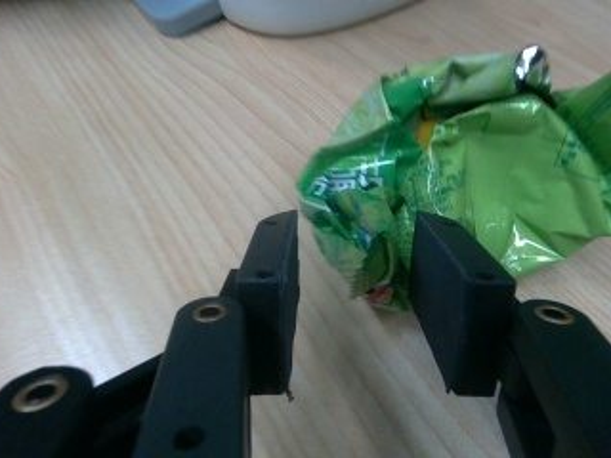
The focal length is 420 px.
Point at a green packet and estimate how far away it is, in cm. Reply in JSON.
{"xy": [464, 145], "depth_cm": 12.9}
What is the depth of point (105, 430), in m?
0.06
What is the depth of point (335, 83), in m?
0.20
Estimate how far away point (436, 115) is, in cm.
12.8
